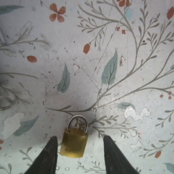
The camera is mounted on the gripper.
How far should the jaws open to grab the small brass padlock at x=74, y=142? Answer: 2.4cm.
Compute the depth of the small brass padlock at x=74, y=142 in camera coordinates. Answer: 9.9cm.
